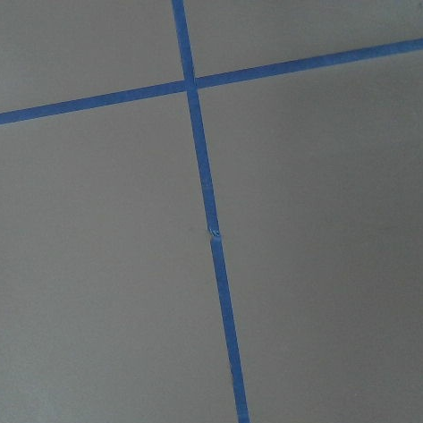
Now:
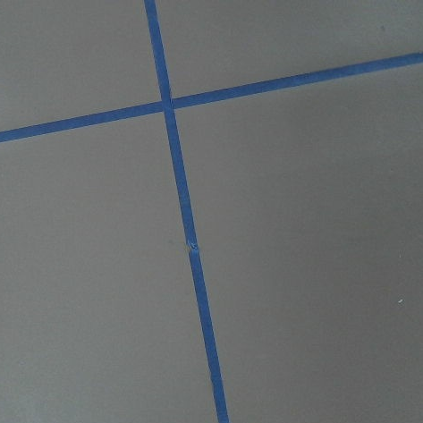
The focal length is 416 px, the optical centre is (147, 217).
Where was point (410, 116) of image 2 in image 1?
out of view
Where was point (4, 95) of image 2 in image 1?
[18, 72]
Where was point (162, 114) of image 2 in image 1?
[184, 93]
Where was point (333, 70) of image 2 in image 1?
[366, 49]
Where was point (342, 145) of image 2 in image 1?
[374, 129]
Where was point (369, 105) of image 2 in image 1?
[404, 87]
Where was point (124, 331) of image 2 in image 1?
[142, 321]
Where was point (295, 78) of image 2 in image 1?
[326, 57]
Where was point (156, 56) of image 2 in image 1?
[180, 32]
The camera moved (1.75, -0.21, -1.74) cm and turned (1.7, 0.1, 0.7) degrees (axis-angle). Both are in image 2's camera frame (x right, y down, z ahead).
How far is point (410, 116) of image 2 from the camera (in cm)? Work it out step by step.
In image 1: out of view, so can't triangulate
Depth by eye ≈ 37.9 cm
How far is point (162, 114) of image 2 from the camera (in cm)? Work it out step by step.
In image 1: (184, 93)
Lens distortion: small
Without the rotation = (184, 93) rotated by (-1.7, -0.1, -0.7) degrees = (182, 106)
Disparity in x = 182 - 162 = 20 px
Pixels from centre = 182 - 147 = 35 px
Depth = (focal length * move right - pixels from centre * move ahead) / disparity = (416 * 1.75 - 35 * (-1.74)) / 20 = (728 - (-60.9)) / 20 = 788.9 / 20 = 39.4 cm
